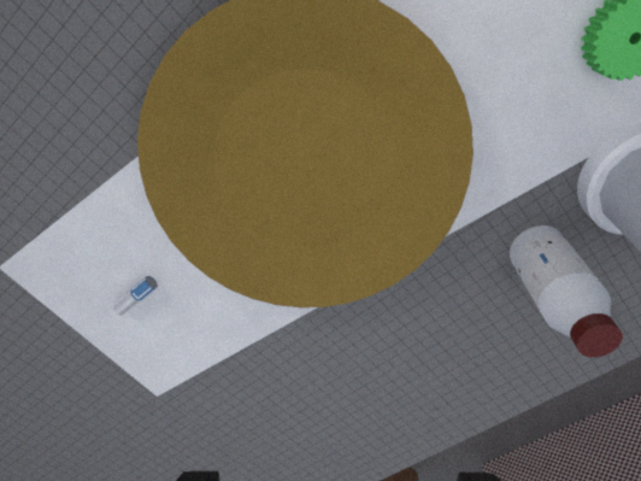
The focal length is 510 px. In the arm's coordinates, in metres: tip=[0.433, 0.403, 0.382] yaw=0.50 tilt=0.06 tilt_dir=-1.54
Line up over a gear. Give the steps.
Gear: pixel (629, 36)
Spot straight below the gripper: (327, 120)
Offset right in the image ≈ 0.201 m
Offset up in the image ≈ 0.063 m
Image right, in the arm's axes = (cos(yaw), sin(yaw)) = (cos(0.50), sin(0.50)) = (0.878, 0.479)
Image up, in the arm's axes = (-sin(yaw), cos(yaw)) = (-0.479, 0.878)
Move = offset right · image right + offset up · image up = 0.201 · (0.878, 0.479) + 0.063 · (-0.479, 0.878) = (0.146, 0.152) m
New position = tip + move = (0.433, 0.403) + (0.146, 0.152) = (0.579, 0.555) m
Distance to move = √(0.146² + 0.152²) = 0.211 m
Lined up already (within 0.02 m)? 0.211 ≥ 0.02, so no
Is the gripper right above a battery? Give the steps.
Battery: pixel (135, 295)
Spot straight below the gripper: (327, 120)
Offset right in the image ≈ -0.176 m
Offset up in the image ≈ -0.164 m
Image right, in the arm's axes = (cos(yaw), sin(yaw)) = (cos(0.50), sin(0.50)) = (0.878, 0.479)
Image up, in the arm's axes = (-sin(yaw), cos(yaw)) = (-0.479, 0.878)
Move = offset right · image right + offset up · image up = -0.176 · (0.878, 0.479) + (-0.164) · (-0.479, 0.878) = (-0.076, -0.228) m
New position = tip + move = (0.433, 0.403) + (-0.076, -0.228) = (0.357, 0.175) m
Distance to move = √((-0.076)² + (-0.228)²) = 0.240 m
Lined up (within 0.02 m)? 0.240 ≥ 0.02, so no
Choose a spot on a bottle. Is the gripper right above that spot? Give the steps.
Bottle: pixel (565, 289)
Spot straight below the gripper: (327, 120)
Offset right in the image ≈ 0.178 m
Offset up in the image ≈ -0.096 m
Image right, in the arm's axes = (cos(yaw), sin(yaw)) = (cos(0.50), sin(0.50)) = (0.878, 0.479)
Image up, in the arm's axes = (-sin(yaw), cos(yaw)) = (-0.479, 0.878)
Move = offset right · image right + offset up · image up = 0.178 · (0.878, 0.479) + (-0.096) · (-0.479, 0.878) = (0.202, 0.001) m
New position = tip + move = (0.433, 0.403) + (0.202, 0.001) = (0.635, 0.404) m
Distance to move = √(0.202² + 0.001²) = 0.202 m
Lined up (within 0.02 m)? 0.202 ≥ 0.02, so no
